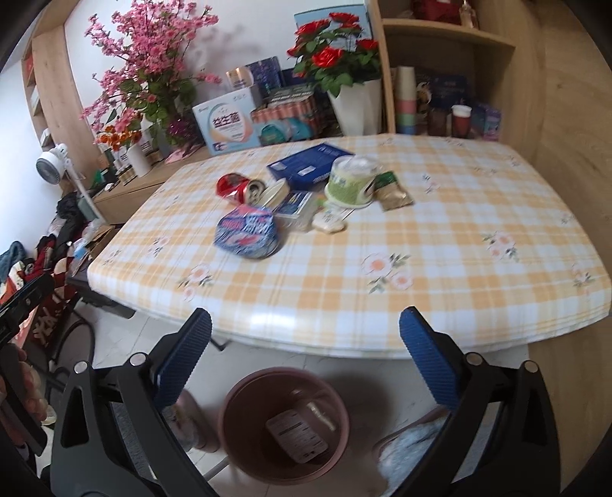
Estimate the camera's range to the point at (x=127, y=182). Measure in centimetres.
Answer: The depth of the point at (x=127, y=182) is 112.2 centimetres.
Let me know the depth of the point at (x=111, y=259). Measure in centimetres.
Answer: From where the picture was taken, the point at (x=111, y=259) is about 45.5 centimetres away.
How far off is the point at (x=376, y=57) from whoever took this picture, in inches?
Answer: Relative to the camera, the point at (x=376, y=57) sits at a depth of 19.1 inches.
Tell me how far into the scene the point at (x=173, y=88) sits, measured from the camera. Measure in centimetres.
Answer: The point at (x=173, y=88) sits 82.9 centimetres from the camera.
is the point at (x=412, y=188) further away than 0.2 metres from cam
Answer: yes
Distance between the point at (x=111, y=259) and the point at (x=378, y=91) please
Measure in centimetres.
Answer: distance from the point at (x=111, y=259) to the point at (x=378, y=91) is roughly 88.1 centimetres
